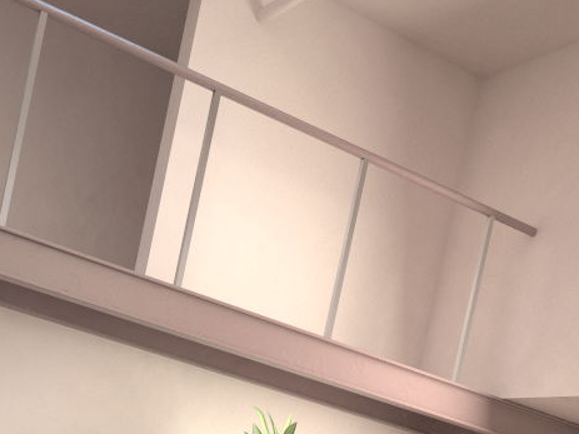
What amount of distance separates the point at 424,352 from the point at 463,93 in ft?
5.21

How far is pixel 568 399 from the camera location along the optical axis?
20.1ft

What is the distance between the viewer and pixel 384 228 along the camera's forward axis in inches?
284

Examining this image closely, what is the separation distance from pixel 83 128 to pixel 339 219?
209cm

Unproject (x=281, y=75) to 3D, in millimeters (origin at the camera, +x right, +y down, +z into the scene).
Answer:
(-45, -744, 6980)

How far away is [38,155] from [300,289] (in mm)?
2198

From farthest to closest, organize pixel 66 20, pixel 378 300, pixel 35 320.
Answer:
pixel 378 300
pixel 35 320
pixel 66 20

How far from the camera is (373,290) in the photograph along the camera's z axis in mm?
7117

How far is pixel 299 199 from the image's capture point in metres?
6.93

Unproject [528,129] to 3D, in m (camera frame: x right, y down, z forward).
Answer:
(1.38, -0.47, 7.16)

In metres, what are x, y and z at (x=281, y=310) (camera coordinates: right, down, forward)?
(-0.04, 0.52, 6.76)

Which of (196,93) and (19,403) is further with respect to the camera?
(196,93)

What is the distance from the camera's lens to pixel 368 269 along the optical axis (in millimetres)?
7119

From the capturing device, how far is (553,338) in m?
6.30

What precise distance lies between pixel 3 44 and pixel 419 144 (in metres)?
2.75

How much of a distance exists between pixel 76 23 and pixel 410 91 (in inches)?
101

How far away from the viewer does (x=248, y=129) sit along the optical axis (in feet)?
22.4

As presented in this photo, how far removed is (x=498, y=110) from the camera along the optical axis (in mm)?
7481

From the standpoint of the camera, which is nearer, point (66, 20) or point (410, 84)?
point (66, 20)

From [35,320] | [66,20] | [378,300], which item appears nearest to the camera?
[66,20]

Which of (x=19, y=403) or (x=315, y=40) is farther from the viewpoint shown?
(x=315, y=40)

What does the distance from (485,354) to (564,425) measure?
637 millimetres

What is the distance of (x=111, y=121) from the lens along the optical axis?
27.2 feet
